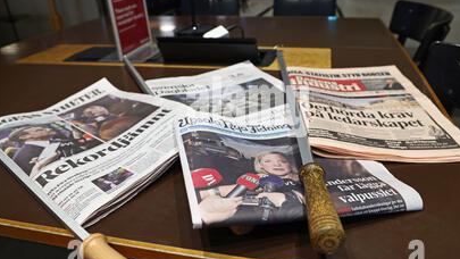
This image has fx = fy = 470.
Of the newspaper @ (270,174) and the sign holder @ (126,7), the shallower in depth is the newspaper.
